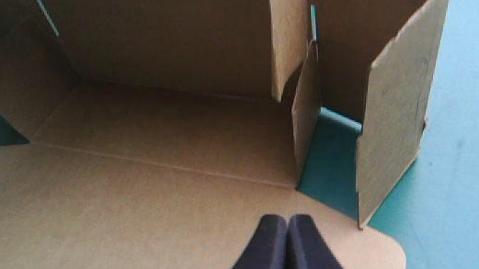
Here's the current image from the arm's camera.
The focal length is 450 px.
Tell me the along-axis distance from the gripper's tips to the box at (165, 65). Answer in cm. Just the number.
34.3
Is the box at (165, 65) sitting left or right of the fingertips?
left
